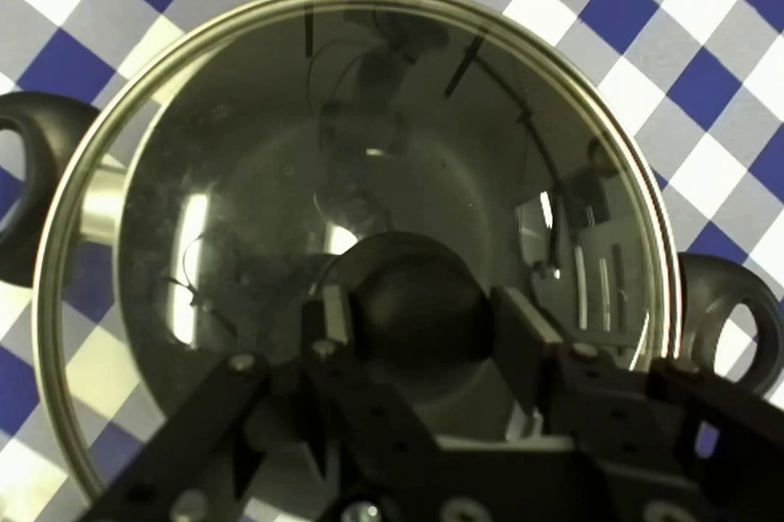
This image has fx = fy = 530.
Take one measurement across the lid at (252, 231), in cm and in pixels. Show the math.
True span ≈ 24.4 cm
Edges: (36, 281), (632, 144)
Span in the image = √((632 - 36)² + (281 - 144)²) = 612 px
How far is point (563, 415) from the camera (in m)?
0.112
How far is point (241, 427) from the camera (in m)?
0.102
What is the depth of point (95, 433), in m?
0.336
